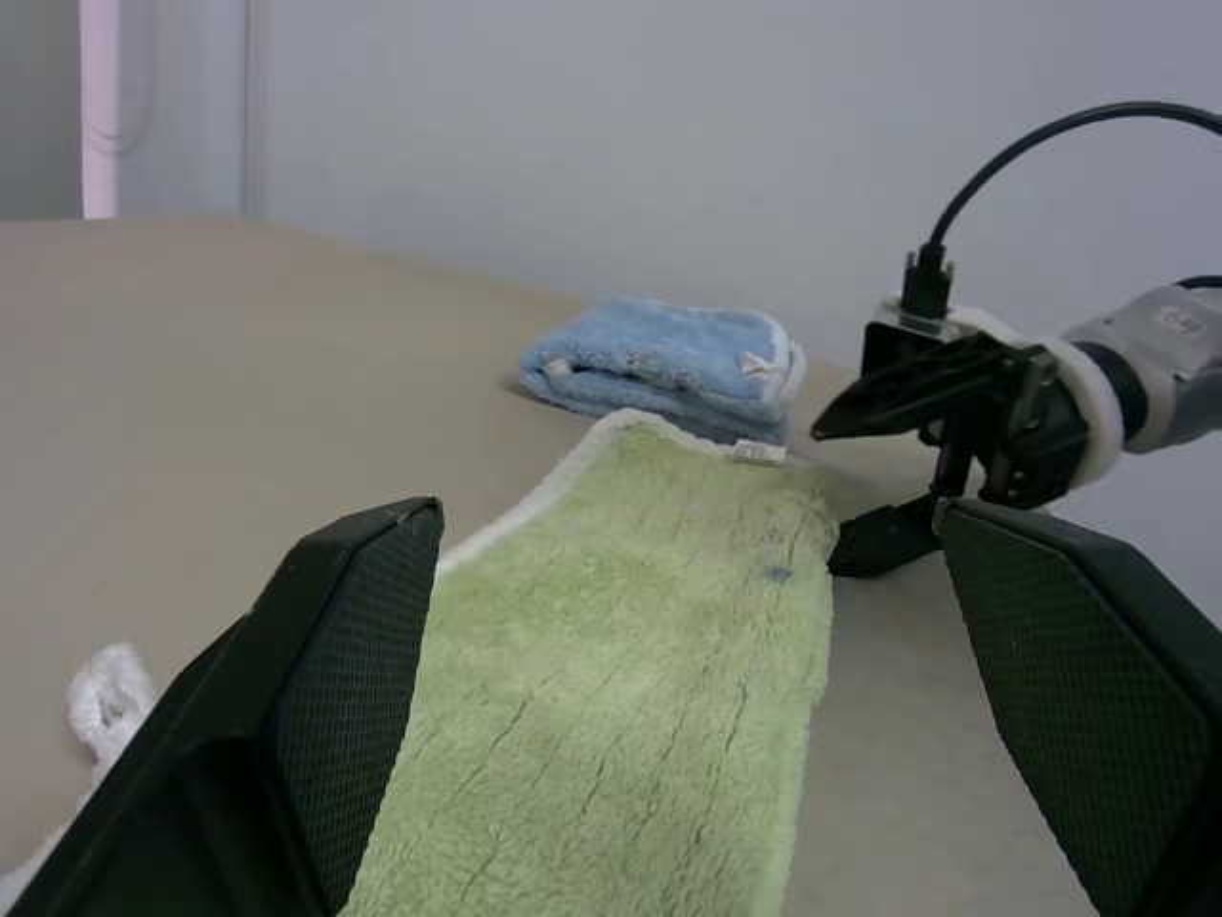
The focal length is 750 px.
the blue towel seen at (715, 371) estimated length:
13.0 cm.
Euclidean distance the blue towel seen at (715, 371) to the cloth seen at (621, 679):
19.8 cm.
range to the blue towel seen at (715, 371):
36.5 cm.
